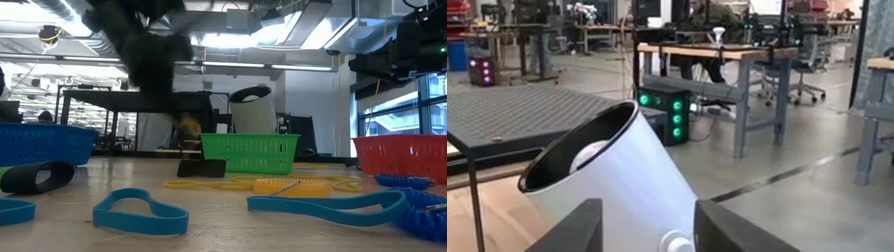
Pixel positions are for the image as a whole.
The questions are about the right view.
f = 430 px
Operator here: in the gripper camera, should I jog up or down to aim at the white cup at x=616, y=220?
down
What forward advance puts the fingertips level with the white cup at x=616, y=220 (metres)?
0.154
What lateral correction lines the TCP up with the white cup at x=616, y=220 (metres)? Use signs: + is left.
+0.009
